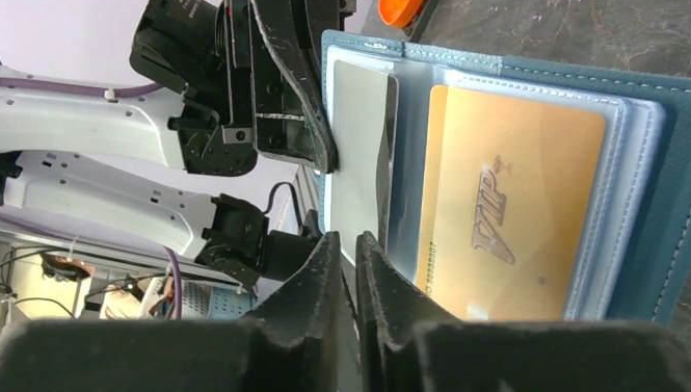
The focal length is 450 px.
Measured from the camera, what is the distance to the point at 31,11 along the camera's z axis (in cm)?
67.1

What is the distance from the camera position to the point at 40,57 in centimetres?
69.8

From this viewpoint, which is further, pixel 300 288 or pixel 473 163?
pixel 473 163

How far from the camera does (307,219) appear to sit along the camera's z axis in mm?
668

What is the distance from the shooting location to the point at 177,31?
0.309 m

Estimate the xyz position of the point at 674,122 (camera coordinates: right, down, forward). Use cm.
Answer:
(7.4, -1.6, 9.8)

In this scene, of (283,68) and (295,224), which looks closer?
(283,68)

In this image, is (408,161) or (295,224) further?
(295,224)

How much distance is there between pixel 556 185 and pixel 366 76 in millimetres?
81

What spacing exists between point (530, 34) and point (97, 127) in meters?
0.340

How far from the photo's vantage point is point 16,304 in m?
0.855

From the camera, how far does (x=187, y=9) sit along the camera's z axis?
1.013 feet

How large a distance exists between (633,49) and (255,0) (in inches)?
7.50

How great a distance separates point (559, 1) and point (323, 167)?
184mm

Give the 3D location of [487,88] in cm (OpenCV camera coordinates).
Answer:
(4.1, -3.1, 12.8)

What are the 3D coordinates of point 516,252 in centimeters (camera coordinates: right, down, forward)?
(5.0, 1.6, 13.1)

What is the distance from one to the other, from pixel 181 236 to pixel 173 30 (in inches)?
9.90

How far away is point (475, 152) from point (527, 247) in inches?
1.26

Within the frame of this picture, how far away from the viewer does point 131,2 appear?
2.260ft

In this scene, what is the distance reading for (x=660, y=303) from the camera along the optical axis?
10.6cm

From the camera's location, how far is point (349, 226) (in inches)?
7.98

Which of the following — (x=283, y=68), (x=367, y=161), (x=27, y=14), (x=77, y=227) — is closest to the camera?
(x=367, y=161)

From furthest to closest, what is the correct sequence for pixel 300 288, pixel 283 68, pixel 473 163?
1. pixel 283 68
2. pixel 473 163
3. pixel 300 288
